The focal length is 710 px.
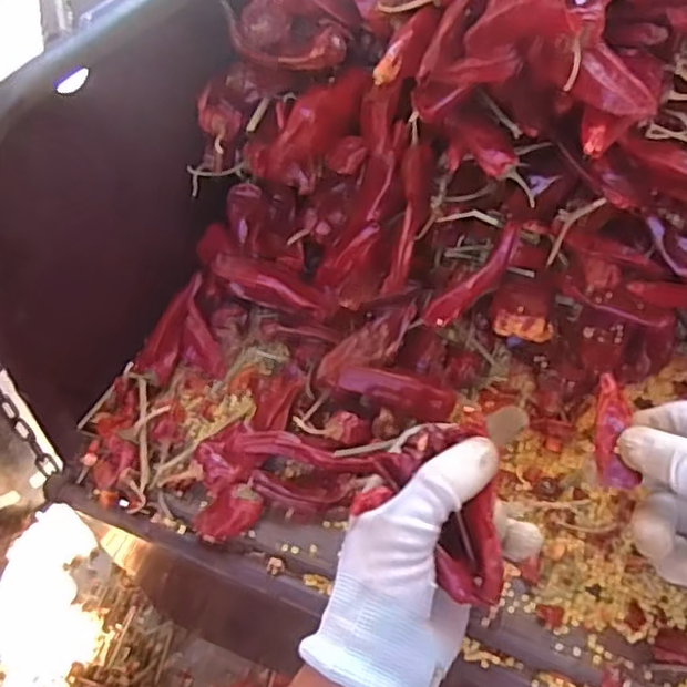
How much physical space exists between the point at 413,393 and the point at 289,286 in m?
0.13

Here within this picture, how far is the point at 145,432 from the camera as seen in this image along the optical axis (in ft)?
1.50

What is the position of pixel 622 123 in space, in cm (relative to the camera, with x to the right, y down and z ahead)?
(14.9, -11.8, 37.9)

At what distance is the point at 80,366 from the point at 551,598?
36.2 cm

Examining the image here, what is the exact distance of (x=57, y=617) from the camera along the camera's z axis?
32.76 inches

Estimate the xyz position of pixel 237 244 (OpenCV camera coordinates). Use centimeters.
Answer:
(-8.0, -7.5, 53.4)

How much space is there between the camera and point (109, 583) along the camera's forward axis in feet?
2.74

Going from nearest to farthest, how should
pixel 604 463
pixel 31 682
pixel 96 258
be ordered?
pixel 604 463 < pixel 96 258 < pixel 31 682

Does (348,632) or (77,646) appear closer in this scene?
(348,632)

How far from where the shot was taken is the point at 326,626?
32.1 centimetres

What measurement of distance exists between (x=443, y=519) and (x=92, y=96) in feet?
1.02

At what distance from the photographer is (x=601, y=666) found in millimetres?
346

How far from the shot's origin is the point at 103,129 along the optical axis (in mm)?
437

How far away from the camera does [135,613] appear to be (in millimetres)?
807

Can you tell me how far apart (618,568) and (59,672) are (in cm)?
67.5

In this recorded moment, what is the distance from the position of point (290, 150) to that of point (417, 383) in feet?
0.58

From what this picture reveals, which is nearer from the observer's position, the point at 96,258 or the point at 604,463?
the point at 604,463

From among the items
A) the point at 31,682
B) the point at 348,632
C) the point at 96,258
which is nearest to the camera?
the point at 348,632

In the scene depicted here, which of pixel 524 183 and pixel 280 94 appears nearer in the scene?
pixel 524 183

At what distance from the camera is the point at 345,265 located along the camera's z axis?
1.694 feet

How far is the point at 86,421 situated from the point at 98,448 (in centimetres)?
2.2

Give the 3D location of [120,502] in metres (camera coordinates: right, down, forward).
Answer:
(-0.139, 0.099, 0.440)

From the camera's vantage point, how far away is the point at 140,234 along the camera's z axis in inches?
20.68
